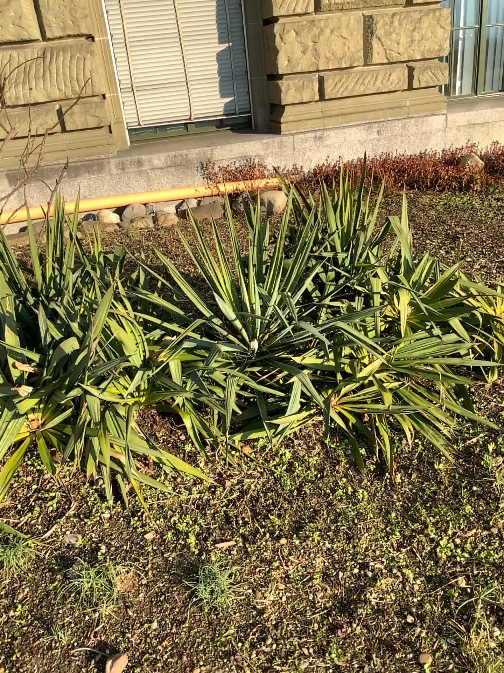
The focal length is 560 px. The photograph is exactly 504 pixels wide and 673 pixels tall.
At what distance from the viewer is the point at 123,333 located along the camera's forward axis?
6.69 feet

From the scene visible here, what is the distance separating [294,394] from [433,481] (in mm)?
580

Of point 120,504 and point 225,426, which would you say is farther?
point 225,426

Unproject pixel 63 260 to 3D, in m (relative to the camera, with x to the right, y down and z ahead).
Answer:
(-0.75, -0.27, 2.22)

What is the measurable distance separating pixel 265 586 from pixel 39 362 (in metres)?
1.12

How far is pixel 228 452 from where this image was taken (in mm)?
2131

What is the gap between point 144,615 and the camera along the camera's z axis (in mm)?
1552

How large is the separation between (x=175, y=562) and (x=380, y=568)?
0.62 metres

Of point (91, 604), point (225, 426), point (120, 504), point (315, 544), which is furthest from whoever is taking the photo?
point (225, 426)

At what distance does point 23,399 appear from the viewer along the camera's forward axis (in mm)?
2002

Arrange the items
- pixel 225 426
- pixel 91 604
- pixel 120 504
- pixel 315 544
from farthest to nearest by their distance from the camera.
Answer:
pixel 225 426, pixel 120 504, pixel 315 544, pixel 91 604

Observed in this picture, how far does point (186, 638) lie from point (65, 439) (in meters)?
0.86

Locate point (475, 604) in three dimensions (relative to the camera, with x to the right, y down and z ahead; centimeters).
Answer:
(62, 77, 155)

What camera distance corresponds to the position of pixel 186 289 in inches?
81.5

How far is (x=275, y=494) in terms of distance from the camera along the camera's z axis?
1.97 m

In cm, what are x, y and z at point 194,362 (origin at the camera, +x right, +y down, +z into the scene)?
(-22, 13, 217)

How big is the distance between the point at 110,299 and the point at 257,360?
0.66 meters

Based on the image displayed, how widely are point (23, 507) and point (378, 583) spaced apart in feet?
3.87

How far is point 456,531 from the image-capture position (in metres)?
1.79

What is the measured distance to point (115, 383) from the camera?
79.7 inches

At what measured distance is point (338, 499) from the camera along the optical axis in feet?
6.34

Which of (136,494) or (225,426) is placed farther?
(225,426)
